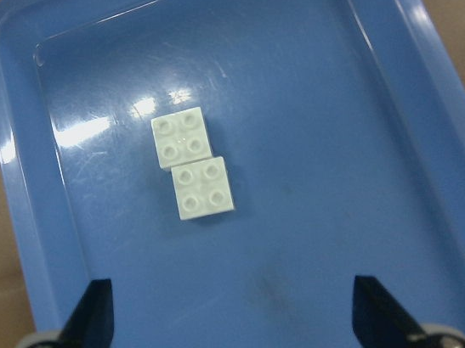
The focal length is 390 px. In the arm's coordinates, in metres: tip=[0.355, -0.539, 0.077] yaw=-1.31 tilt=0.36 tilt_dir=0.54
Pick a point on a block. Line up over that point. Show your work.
Block: at (201, 182)
Going straight down, the gripper lands at: (236, 274)
Offset right in the picture ≈ -0.017 m
Offset up in the picture ≈ 0.052 m
Picture right, in the arm's axes = (cos(yaw), sin(yaw)) = (cos(-1.31), sin(-1.31)) = (0.258, -0.966)
Picture up, in the arm's axes = (-sin(yaw), cos(yaw)) = (0.966, 0.258)
Move = offset right × picture right + offset up × picture up = -0.017 × (0.258, -0.966) + 0.052 × (0.966, 0.258) = (0.046, 0.030) m
Target = tip + move = (0.355, -0.539) + (0.046, 0.030) = (0.401, -0.509) m
Length of the move = √(0.046² + 0.030²) = 0.055 m
Already lined up (within 0.02 m)? 0.055 ≥ 0.02, so no
